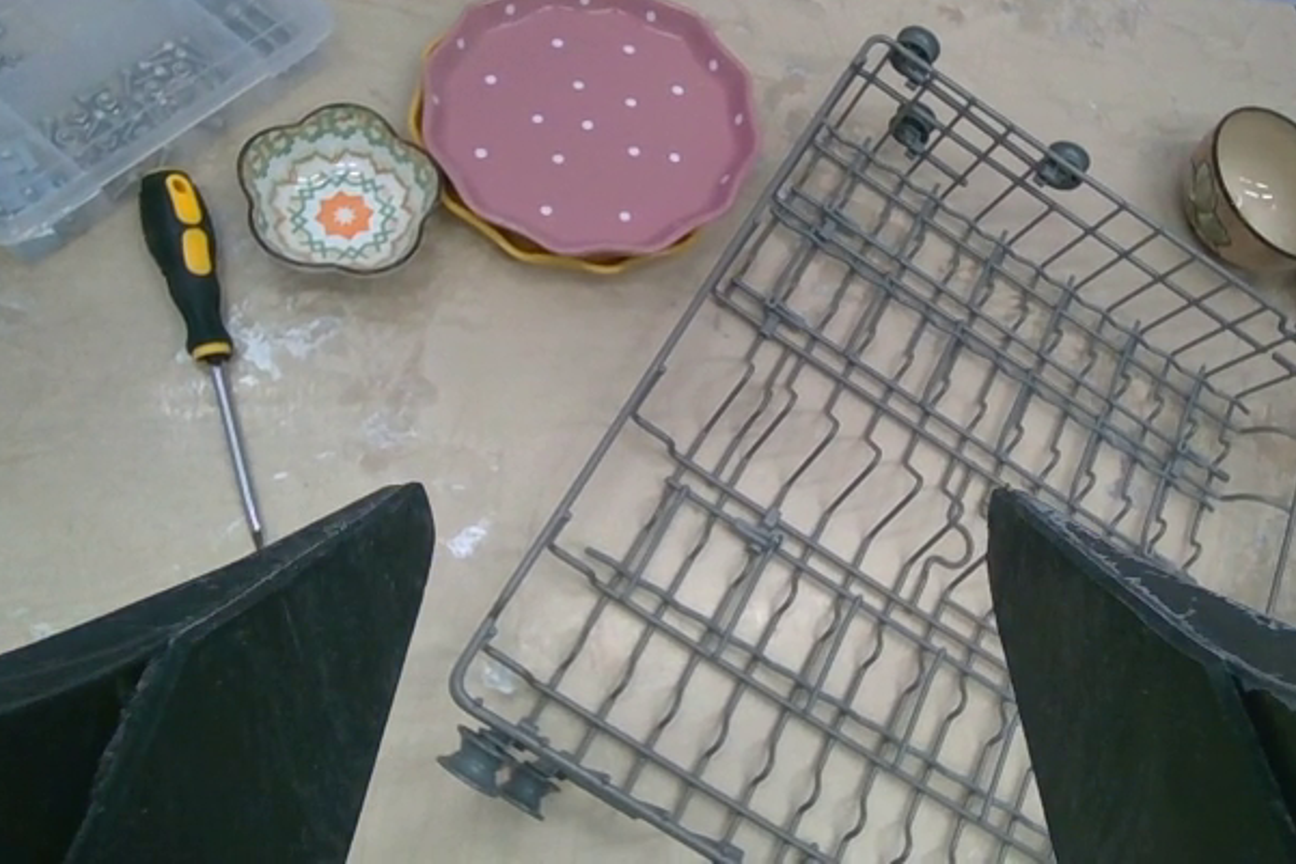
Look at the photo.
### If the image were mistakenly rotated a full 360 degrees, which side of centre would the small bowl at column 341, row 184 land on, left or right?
Left

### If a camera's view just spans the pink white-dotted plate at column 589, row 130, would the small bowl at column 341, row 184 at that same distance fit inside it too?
Yes

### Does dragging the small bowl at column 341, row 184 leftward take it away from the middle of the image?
Yes

